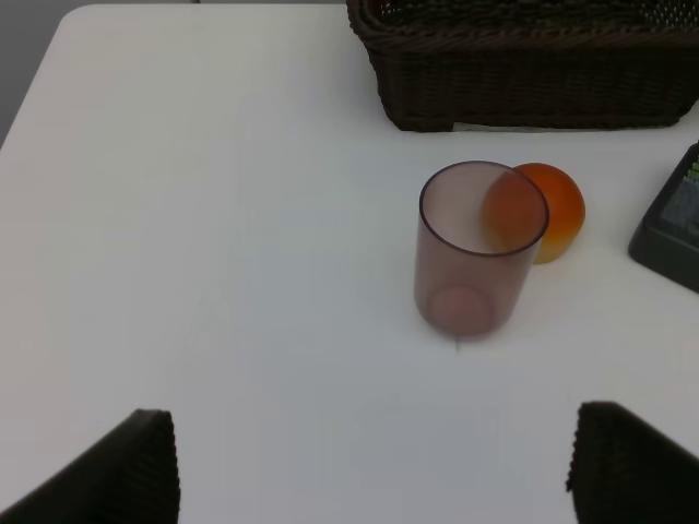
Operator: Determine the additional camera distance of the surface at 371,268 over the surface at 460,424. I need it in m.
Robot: 0.067 m
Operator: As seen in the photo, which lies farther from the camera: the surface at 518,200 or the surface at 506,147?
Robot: The surface at 506,147
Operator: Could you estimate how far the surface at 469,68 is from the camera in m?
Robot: 0.465 m
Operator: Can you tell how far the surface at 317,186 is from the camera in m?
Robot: 0.505 m
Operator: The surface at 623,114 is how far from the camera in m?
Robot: 0.506 m
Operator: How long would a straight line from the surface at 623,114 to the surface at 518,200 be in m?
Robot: 0.182 m
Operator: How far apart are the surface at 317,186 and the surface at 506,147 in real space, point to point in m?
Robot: 0.153 m
